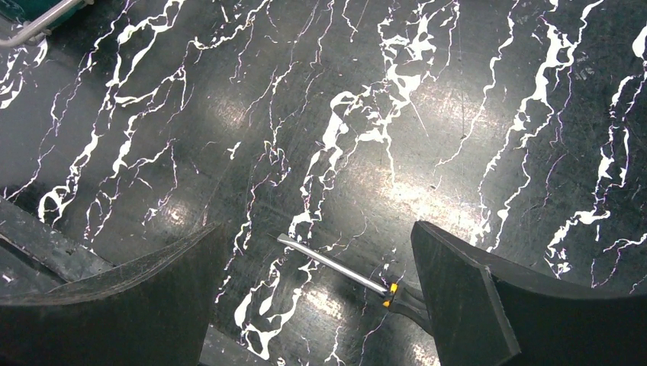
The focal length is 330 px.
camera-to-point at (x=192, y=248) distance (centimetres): 11
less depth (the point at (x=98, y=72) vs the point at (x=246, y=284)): point at (x=246, y=284)
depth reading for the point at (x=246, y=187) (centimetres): 27
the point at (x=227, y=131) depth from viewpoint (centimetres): 28
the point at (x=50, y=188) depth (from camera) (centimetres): 29
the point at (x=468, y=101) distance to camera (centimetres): 26
